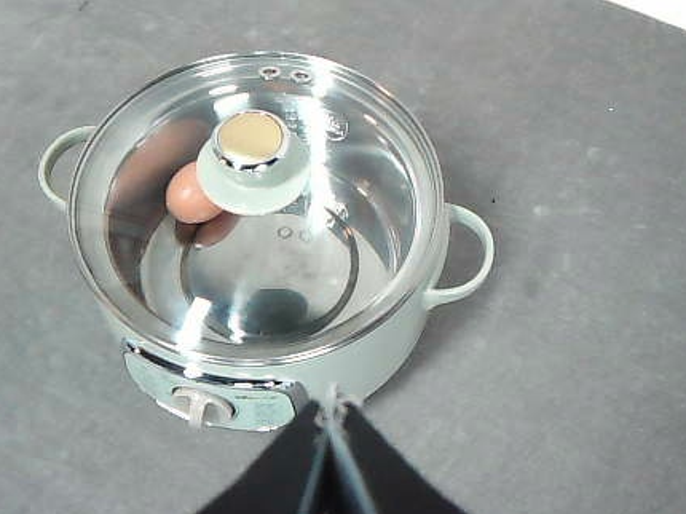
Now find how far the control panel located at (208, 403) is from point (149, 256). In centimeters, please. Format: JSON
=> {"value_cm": 14.6}
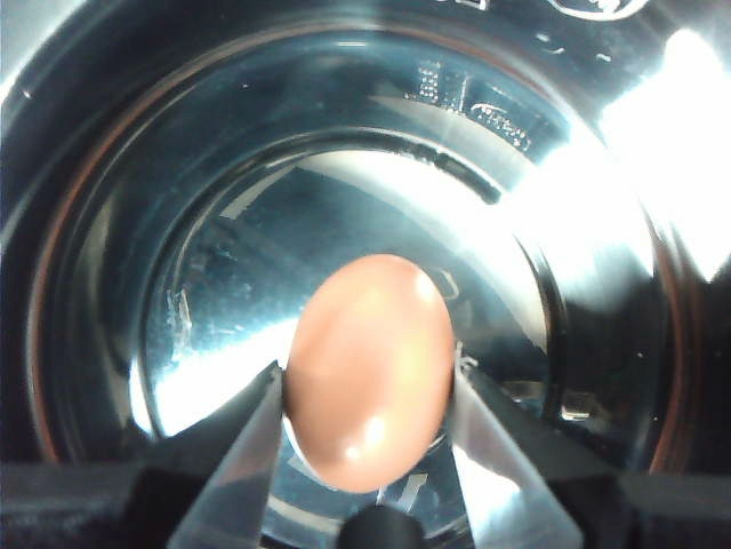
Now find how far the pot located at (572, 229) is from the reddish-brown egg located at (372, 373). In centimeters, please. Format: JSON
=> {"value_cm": 8.1}
